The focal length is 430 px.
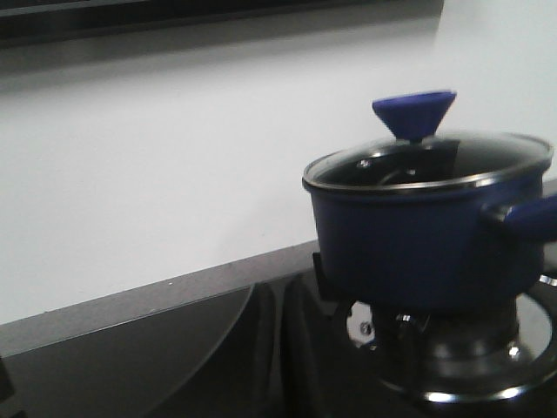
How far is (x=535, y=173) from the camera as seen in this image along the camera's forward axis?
0.238 meters

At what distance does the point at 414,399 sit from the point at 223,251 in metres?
0.340

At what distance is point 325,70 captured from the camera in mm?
560

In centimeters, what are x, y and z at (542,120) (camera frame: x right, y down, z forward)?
(39.8, -10.7, 65.4)

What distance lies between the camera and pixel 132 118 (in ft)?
1.682

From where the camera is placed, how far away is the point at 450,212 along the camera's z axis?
0.237m

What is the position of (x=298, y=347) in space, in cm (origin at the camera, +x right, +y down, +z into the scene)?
(0.4, 2.8, 7.6)

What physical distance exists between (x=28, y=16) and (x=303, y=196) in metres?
0.363

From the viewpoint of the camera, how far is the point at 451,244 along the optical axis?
24.4 cm

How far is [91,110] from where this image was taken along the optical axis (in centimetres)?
50.0

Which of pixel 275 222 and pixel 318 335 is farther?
pixel 275 222

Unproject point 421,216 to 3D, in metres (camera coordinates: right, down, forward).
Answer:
(0.080, 0.014, 0.242)

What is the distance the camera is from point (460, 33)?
0.599 meters

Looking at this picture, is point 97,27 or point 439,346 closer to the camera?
point 439,346

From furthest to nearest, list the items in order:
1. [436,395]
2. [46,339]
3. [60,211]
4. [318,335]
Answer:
[60,211], [46,339], [436,395], [318,335]

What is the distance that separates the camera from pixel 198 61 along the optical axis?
1.705 ft

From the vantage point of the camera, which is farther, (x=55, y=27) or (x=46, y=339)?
(x=46, y=339)

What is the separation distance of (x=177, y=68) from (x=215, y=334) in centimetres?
30.8

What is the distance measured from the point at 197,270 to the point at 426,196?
39.8cm

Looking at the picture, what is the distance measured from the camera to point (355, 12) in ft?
1.830

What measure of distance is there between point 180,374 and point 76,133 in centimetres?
30.0

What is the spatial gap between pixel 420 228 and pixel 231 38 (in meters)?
0.374

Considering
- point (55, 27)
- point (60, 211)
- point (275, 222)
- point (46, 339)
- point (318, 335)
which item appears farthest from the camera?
point (275, 222)
